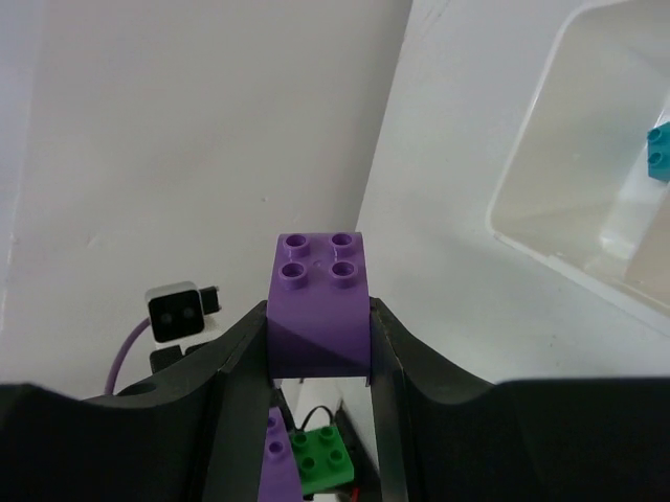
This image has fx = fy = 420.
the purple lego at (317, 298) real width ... 3.1 cm.
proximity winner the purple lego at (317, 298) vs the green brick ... The purple lego.
